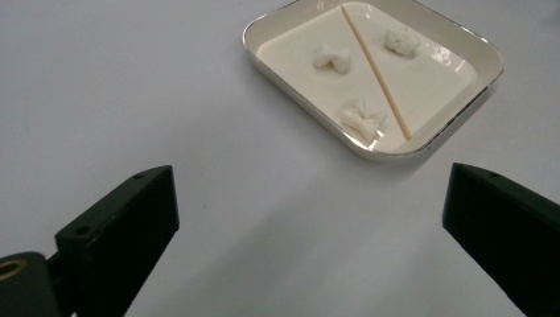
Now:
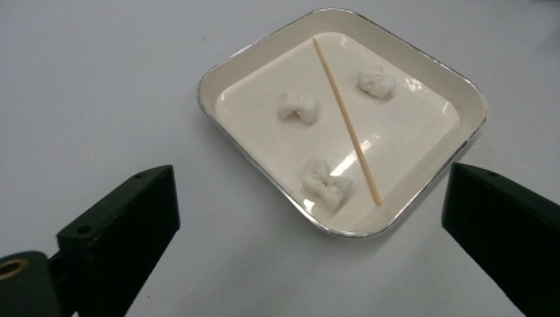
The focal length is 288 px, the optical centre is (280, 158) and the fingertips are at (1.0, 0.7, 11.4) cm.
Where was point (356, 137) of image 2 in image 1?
[385, 85]
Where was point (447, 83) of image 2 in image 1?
[465, 44]
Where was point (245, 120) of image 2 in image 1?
[284, 68]
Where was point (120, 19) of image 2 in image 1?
out of view
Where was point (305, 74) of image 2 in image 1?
[336, 34]
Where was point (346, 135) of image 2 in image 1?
[376, 83]
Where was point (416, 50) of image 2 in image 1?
[437, 15]
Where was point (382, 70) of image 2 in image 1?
[407, 31]
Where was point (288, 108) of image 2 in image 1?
[325, 57]
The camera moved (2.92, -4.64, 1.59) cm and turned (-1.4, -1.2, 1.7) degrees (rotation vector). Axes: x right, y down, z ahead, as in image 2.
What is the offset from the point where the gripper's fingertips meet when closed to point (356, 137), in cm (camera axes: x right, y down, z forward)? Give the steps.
In image 1: (385, 85)
Lens distortion: small
Without the rotation = (385, 85) rotated by (1.4, 1.2, -1.7) degrees = (390, 74)
Shift in y = 74 - 137 = -63 px
Pixels from centre = 74 - 158 = -84 px
Depth = (focal length * move down - pixels from centre * move ahead) / shift = (288 * (-4.64) - (-84) * 1.59) / (-63) = (-1336.32 - (-133.56)) / (-63) = -1202.76 / (-63) = 19.1 cm
Right of the camera = (x - centre x) * depth / focal length = (356 - 280) * 19.1 / 288 = 5.0 cm
Down from the camera = (y - centre y) * depth / focal length = (137 - 158) * 19.1 / 288 = -1.4 cm
From the fingertips = (right, down, depth) - fingertips = (5.0, -1.4, 19.1) - (1.0, 0.7, 11.4) = (4.0, -2.1, 7.7) cm
Is that point where the fingertips would close? no
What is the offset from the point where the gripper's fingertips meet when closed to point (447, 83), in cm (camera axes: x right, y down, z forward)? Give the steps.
In image 1: (465, 44)
Lens distortion: small
Without the rotation = (465, 44) rotated by (1.4, 1.2, -1.7) degrees = (472, 28)
Shift in y = 28 - 83 = -55 px
Pixels from centre = 28 - 158 = -130 px
Depth = (focal length * move down - pixels from centre * move ahead) / shift = (288 * (-4.64) - (-130) * 1.59) / (-55) = (-1336.32 - (-206.7)) / (-55) = -1129.62 / (-55) = 20.5 cm
Right of the camera = (x - centre x) * depth / focal length = (447 - 280) * 20.5 / 288 = 11.9 cm
Down from the camera = (y - centre y) * depth / focal length = (83 - 158) * 20.5 / 288 = -5.3 cm
From the fingertips = (right, down, depth) - fingertips = (11.9, -5.3, 20.5) - (1.0, 0.7, 11.4) = (10.9, -6.0, 9.1) cm
Is that point where the fingertips would close? no
